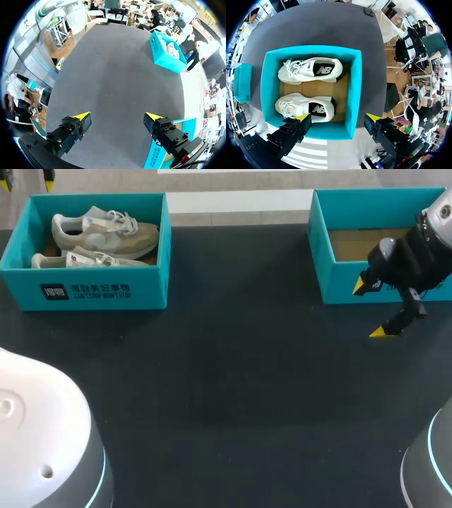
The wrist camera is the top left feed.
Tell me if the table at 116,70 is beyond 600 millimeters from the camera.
nope
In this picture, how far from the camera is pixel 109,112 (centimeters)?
about 34.6 centimeters
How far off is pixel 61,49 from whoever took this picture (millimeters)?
about 1353 millimeters
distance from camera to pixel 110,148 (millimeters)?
about 277 millimeters
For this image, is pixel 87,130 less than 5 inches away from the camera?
nope
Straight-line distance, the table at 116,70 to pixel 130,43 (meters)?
about 0.320 meters
